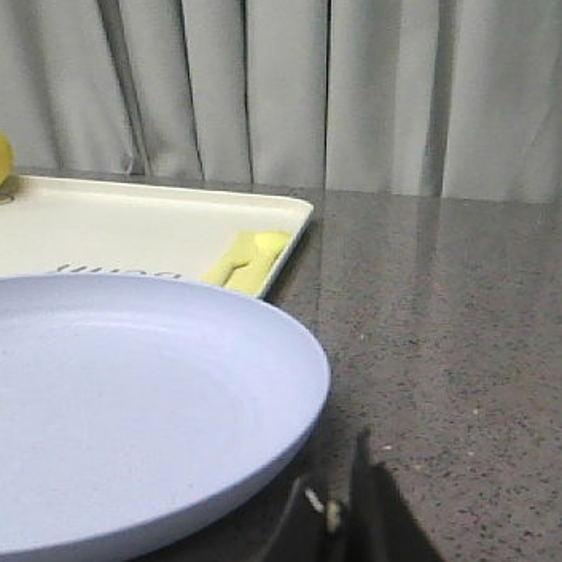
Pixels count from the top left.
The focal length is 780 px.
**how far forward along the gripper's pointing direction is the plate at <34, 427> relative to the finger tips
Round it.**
Approximately 19 cm.

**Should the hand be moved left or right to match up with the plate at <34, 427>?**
Left.

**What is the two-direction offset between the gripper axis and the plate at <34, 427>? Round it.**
Left: 13 cm, down: 8 cm.

